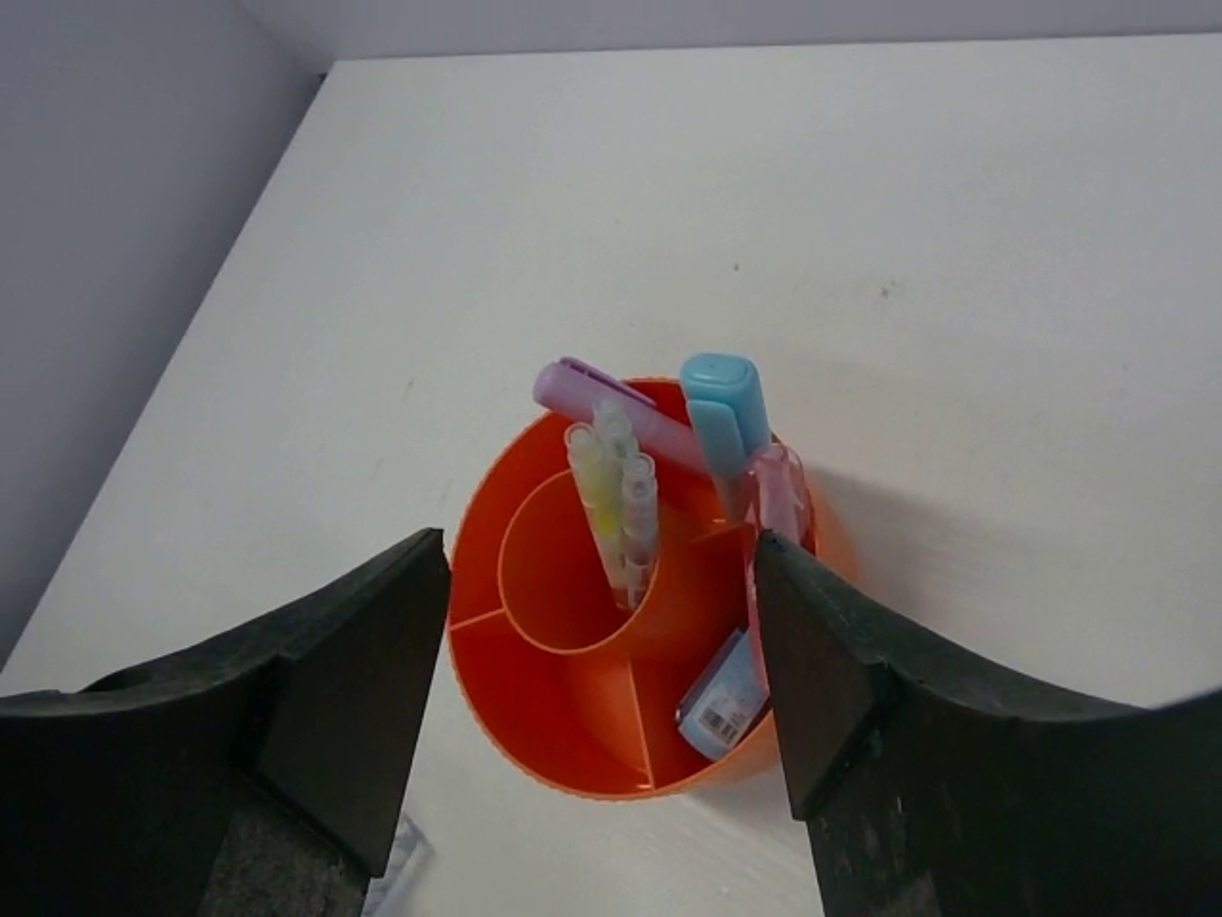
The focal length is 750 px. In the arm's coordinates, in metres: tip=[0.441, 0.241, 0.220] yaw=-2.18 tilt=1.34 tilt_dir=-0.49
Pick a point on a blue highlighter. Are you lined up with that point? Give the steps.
Blue highlighter: pixel (722, 392)
Going straight down, the gripper lands at: (839, 680)
Gap right in the picture ≈ 0.009 m, after correcting for the viewing angle (in raw pixels, the point is left of the landing spot)
Gap up in the picture ≈ 0.060 m
Picture right, in the arm's axes = (cos(yaw), sin(yaw)) = (cos(-2.18), sin(-2.18)) = (-0.572, -0.820)
Picture up, in the arm's axes = (-sin(yaw), cos(yaw)) = (0.820, -0.572)
Move = gap right × picture right + gap up × picture up = 0.009 × (-0.572, -0.820) + 0.060 × (0.820, -0.572) = (0.044, -0.042) m
Goal = tip + move = (0.441, 0.241) + (0.044, -0.042) = (0.485, 0.199) m
Length of the move = √(0.044² + (-0.042)²) = 0.061 m
Lined up (within 0.02 m)? 0.061 ≥ 0.02, so no
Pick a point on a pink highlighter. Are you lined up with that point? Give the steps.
Pink highlighter: pixel (569, 386)
Going straight down, the gripper lands at: (839, 680)
Gap right in the picture ≈ -0.056 m
Gap up in the picture ≈ 0.091 m
Picture right, in the arm's axes = (cos(yaw), sin(yaw)) = (cos(-2.18), sin(-2.18)) = (-0.572, -0.820)
Picture up, in the arm's axes = (-sin(yaw), cos(yaw)) = (0.820, -0.572)
Move = gap right × picture right + gap up × picture up = -0.056 × (-0.572, -0.820) + 0.091 × (0.820, -0.572) = (0.107, -0.006) m
Goal = tip + move = (0.441, 0.241) + (0.107, -0.006) = (0.548, 0.235) m
Length of the move = √(0.107² + (-0.006)²) = 0.107 m
Lined up (within 0.02 m)? 0.107 ≥ 0.02, so no
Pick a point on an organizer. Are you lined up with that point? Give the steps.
Organizer: pixel (575, 682)
Going straight down, the gripper lands at: (839, 680)
Gap right in the picture ≈ -0.108 m
Gap up in the picture ≈ 0.003 m
Picture right, in the arm's axes = (cos(yaw), sin(yaw)) = (cos(-2.18), sin(-2.18)) = (-0.572, -0.820)
Picture up, in the arm's axes = (-sin(yaw), cos(yaw)) = (0.820, -0.572)
Move = gap right × picture right + gap up × picture up = -0.108 × (-0.572, -0.820) + 0.003 × (0.820, -0.572) = (0.064, 0.087) m
Goal = tip + move = (0.441, 0.241) + (0.064, 0.087) = (0.505, 0.328) m
Length of the move = √(0.064² + 0.087²) = 0.108 m
Lined up (within 0.02 m)? 0.108 ≥ 0.02, so no
